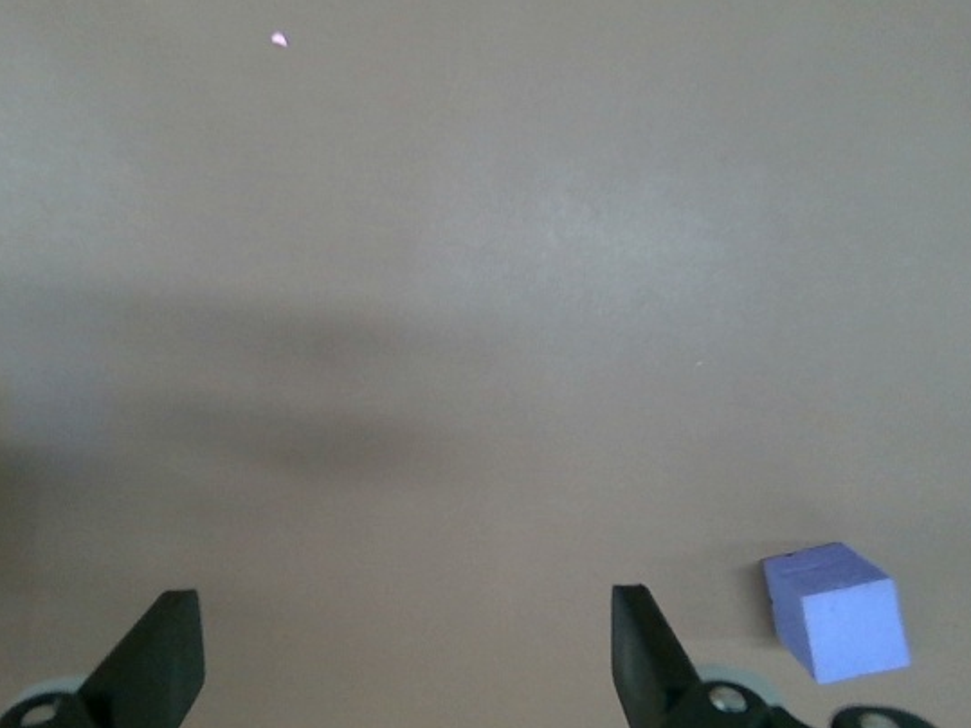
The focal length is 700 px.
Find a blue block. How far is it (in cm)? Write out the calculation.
Position in the image: (836, 604)
Edge pixels: (823, 547), (850, 675)
Size in the image = sqrt((850 - 823)^2 + (675 - 547)^2) = 131 px
Actual size: about 7.9 cm
Depth = focal length * actual size / size in the image = 700 * 7.9 / 131 = 42.2 cm
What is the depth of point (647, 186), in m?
0.46
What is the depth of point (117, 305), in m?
0.48
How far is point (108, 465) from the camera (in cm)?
48.8
